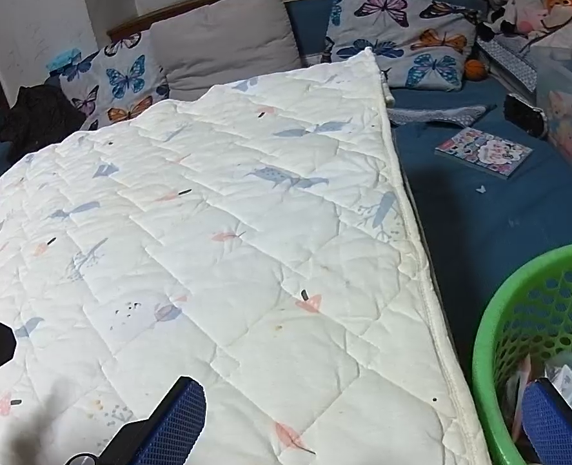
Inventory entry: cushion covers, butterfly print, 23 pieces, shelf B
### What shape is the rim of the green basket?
Its rim is curved and looks round.

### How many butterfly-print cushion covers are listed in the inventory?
23 pieces

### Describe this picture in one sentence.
A white quilted cover with a faded leaf-like print is spread out in front of some cushions, with a green plastic basket and various household items to the right.

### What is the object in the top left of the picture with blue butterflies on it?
It is a white cushion or pillow with a butterfly print.

### What distance separates the sticker book near (483, 154) from the camera? In cm, please. Just the number.
89.0

